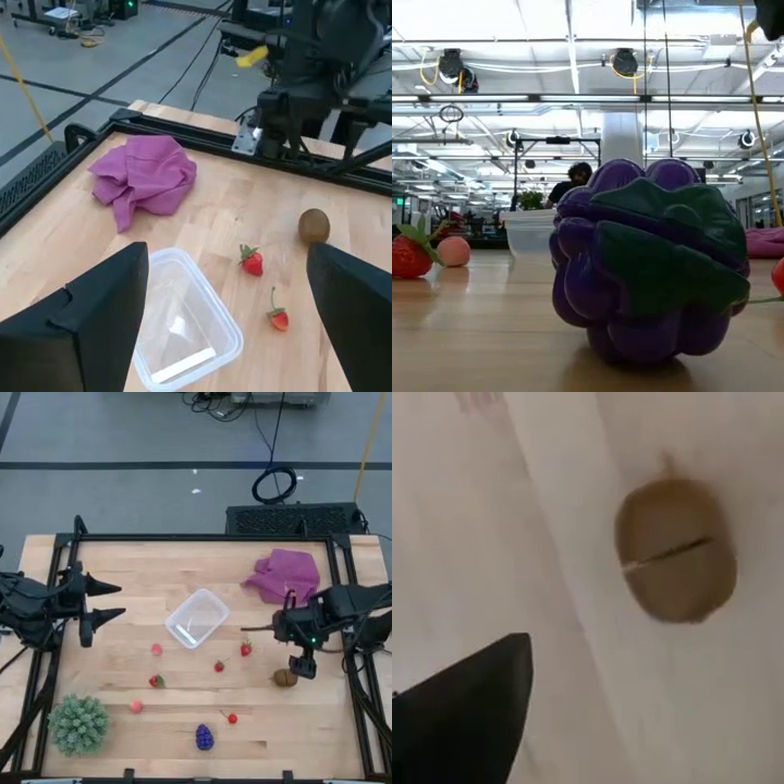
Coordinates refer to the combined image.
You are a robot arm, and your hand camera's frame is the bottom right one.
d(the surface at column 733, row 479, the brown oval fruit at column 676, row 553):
54 millimeters
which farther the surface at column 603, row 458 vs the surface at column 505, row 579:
The surface at column 505, row 579
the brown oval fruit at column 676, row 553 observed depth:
215 millimeters
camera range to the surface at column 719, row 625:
263 millimeters
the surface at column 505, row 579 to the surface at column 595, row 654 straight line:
66 millimeters
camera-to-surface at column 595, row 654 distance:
294 millimeters
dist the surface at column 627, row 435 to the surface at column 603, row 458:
17 millimeters
